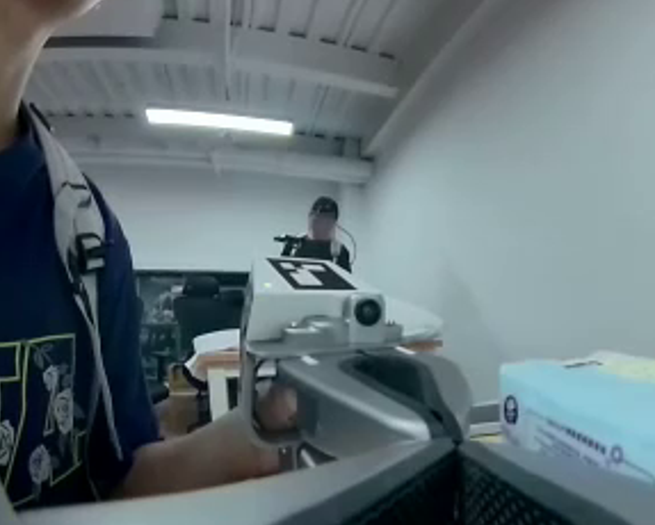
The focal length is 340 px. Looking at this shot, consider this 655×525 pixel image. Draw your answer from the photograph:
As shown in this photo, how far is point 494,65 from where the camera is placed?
5.278 feet

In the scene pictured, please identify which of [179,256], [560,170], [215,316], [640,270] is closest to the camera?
[640,270]

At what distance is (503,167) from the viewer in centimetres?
153.8

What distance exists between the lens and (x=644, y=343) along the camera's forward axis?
782mm

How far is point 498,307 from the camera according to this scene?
1567 millimetres

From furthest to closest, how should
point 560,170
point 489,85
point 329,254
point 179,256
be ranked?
point 179,256 → point 329,254 → point 489,85 → point 560,170

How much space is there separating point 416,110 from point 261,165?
72.57 inches

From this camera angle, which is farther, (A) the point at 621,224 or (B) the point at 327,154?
(B) the point at 327,154

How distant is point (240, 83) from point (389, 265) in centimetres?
219.9

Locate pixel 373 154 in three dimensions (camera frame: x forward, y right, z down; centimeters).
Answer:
(353.4, 43.4, -113.0)

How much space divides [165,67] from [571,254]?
3446 millimetres

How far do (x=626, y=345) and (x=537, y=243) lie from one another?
0.60 m

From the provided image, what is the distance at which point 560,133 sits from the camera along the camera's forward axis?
116.3 cm

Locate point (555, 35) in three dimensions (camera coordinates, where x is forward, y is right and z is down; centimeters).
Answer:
(115.7, 93.3, -106.4)

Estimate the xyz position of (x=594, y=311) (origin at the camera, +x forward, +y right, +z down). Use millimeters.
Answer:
(994, 959, 182)

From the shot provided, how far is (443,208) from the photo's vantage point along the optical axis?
2.12 m

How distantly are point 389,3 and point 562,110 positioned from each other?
167.8cm

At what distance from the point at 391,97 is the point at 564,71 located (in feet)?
5.82

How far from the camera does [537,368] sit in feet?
0.46

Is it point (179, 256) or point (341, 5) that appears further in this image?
point (179, 256)

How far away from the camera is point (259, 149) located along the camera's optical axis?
12.523ft

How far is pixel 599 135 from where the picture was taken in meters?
0.97
